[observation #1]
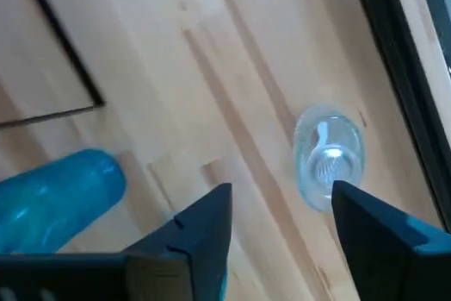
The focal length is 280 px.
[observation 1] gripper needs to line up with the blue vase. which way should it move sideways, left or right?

left

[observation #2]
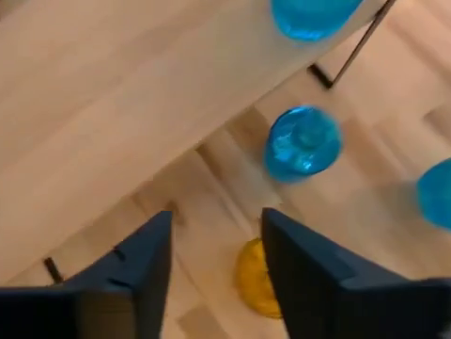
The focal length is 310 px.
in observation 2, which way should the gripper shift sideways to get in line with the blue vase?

right

